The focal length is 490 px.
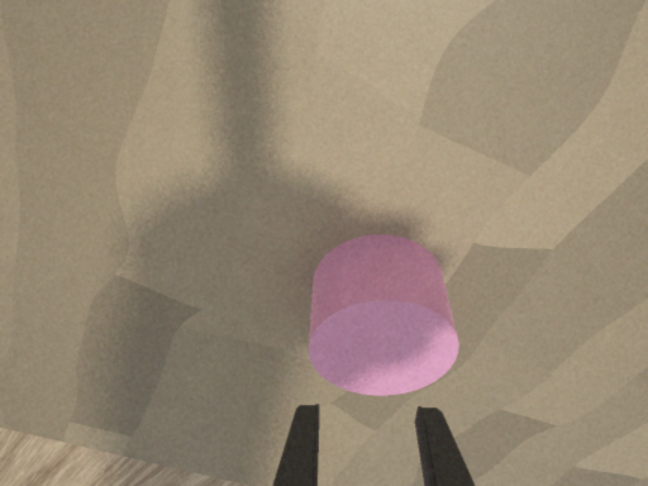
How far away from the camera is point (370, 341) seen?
16.5cm

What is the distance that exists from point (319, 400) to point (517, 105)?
0.552 feet

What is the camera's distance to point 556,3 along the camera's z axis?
0.421 ft

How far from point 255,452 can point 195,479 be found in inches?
2.17

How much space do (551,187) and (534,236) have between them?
0.02 m

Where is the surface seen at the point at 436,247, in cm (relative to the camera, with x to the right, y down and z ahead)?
(4.2, 0.2, 18.1)

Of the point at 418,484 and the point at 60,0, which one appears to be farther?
the point at 418,484

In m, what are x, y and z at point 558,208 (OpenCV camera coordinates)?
(0.081, -0.012, 0.169)

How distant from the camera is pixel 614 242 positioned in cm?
17.8

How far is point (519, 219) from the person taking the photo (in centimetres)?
17.2

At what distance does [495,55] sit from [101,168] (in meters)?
0.13

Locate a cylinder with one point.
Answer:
(381, 317)

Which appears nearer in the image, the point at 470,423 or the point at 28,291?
the point at 28,291

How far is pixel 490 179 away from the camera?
0.533 ft

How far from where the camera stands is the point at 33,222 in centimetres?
17.9

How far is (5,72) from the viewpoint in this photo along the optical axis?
144 mm

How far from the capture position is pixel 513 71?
0.458ft

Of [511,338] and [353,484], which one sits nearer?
[511,338]
